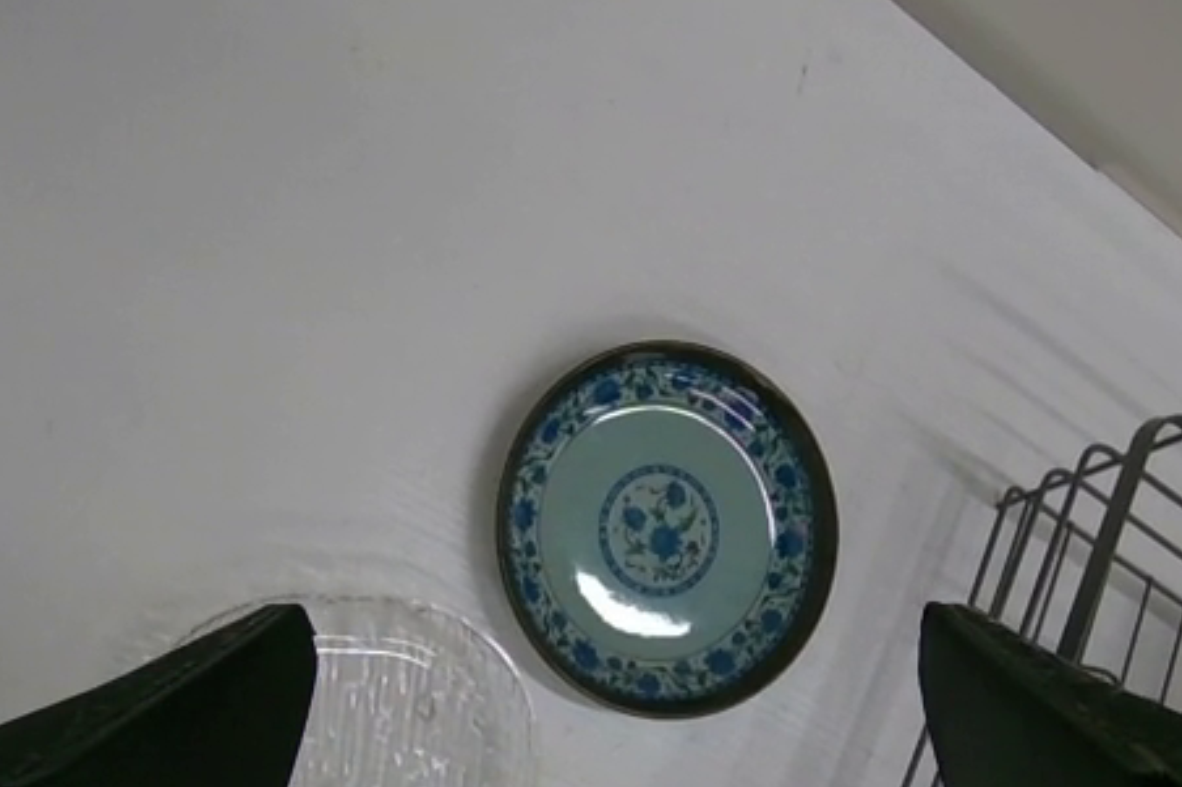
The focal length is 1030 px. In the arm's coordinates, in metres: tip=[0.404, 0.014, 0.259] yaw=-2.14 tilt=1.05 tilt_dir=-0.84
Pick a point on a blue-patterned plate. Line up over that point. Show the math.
Blue-patterned plate: at (668, 513)
Where the gripper would land: (352, 626)
Offset right in the picture: about 0.124 m
Offset up in the picture: about 0.045 m
Picture right, in the arm's axes = (cos(yaw), sin(yaw)) = (cos(-2.14), sin(-2.14)) = (-0.539, -0.842)
Picture up, in the arm's axes = (-sin(yaw), cos(yaw)) = (0.842, -0.539)
Move = offset right * picture right + offset up * picture up = 0.124 * (-0.539, -0.842) + 0.045 * (0.842, -0.539) = (-0.029, -0.129) m
Target = tip + move = (0.404, 0.014) + (-0.029, -0.129) = (0.375, -0.115) m
Distance to move = sqrt((-0.029)^2 + (-0.129)^2) = 0.132 m
Lined up to begin with (within 0.02 m)? 0.132 >= 0.02, so no
